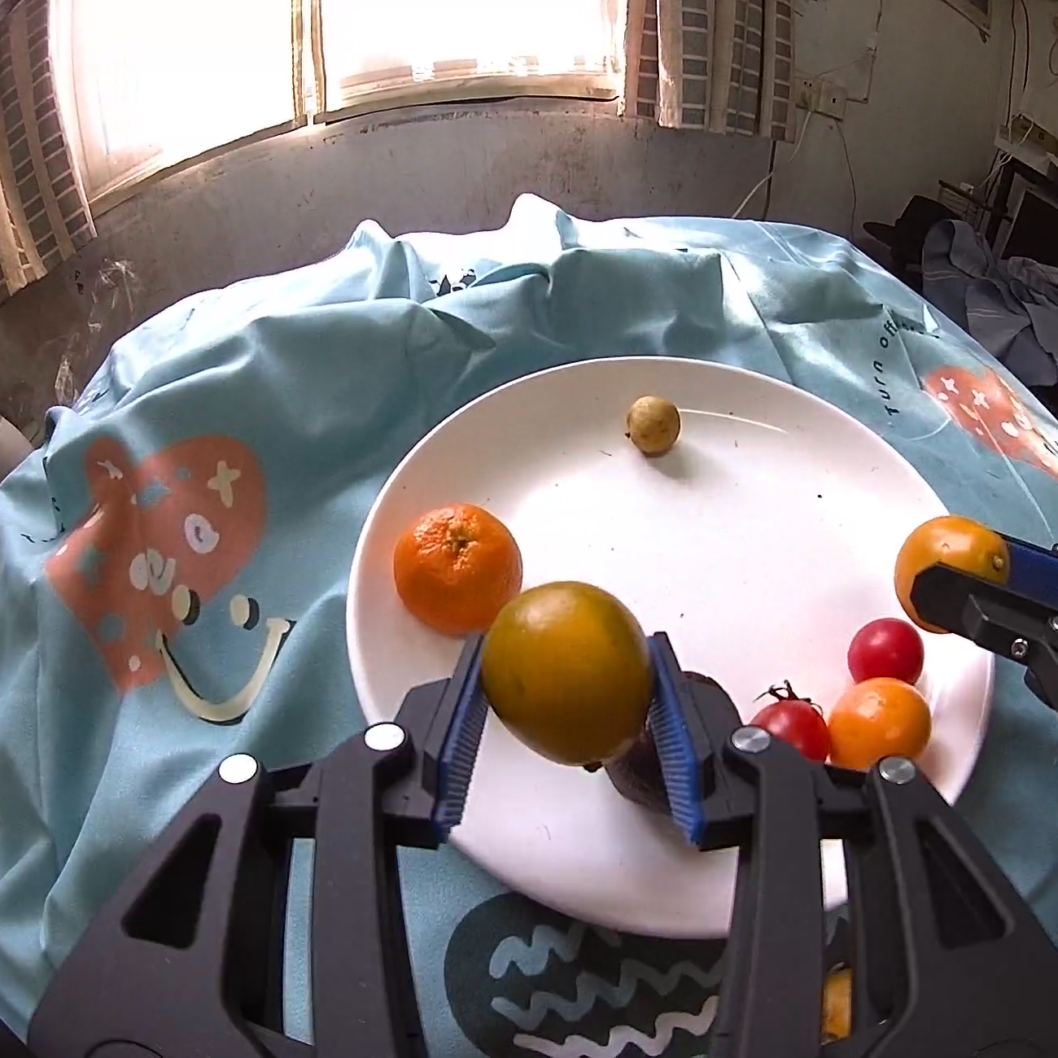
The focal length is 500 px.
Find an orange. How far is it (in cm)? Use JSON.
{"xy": [459, 560], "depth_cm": 15.7}
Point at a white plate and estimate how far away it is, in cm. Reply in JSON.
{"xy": [758, 541], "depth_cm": 21.1}
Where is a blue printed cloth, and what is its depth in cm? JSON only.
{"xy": [165, 574], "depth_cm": 15.6}
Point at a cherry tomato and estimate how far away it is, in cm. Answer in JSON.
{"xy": [889, 644], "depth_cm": 14.6}
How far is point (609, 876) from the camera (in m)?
0.111
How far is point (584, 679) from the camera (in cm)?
9.2
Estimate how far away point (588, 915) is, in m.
0.094
